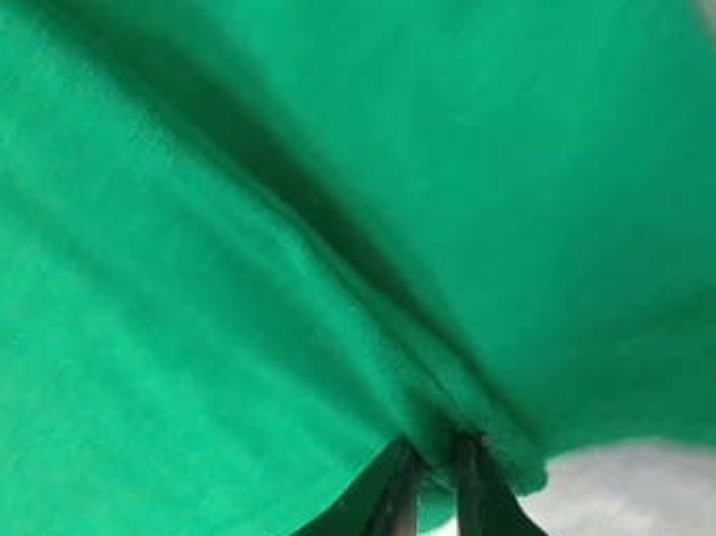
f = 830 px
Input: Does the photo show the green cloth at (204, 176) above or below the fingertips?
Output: above
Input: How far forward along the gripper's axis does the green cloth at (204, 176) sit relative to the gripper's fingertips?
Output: roughly 1.0 inches
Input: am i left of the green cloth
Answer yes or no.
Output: no
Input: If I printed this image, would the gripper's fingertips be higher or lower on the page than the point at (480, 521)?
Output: higher
